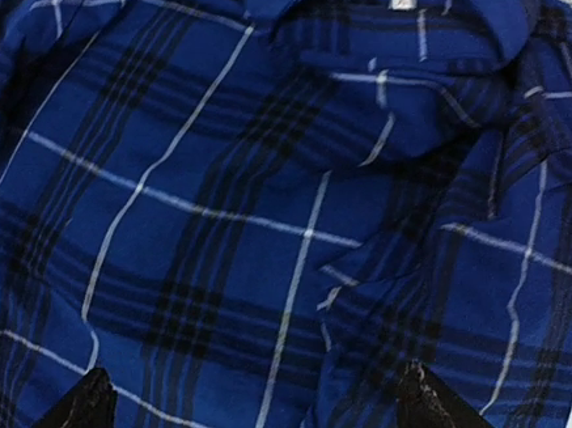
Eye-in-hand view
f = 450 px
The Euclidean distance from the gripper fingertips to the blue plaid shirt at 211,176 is 0.137 metres.
